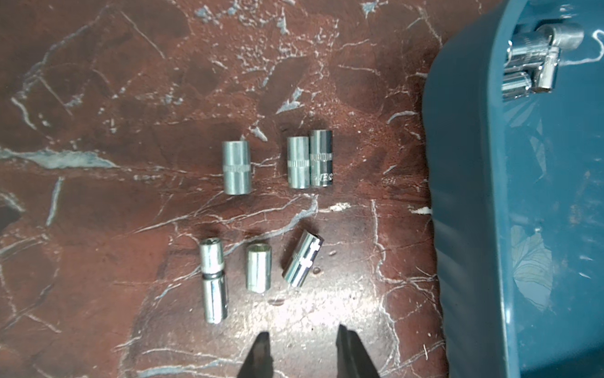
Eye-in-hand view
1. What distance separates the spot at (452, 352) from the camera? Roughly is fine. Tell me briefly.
The scene depth at the spot at (452, 352) is 166 millimetres.
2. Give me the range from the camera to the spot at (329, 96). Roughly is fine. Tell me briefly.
The spot at (329, 96) is at a depth of 155 millimetres.
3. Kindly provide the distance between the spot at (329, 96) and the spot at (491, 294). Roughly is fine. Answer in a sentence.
The real-world distance between the spot at (329, 96) and the spot at (491, 294) is approximately 106 millimetres.
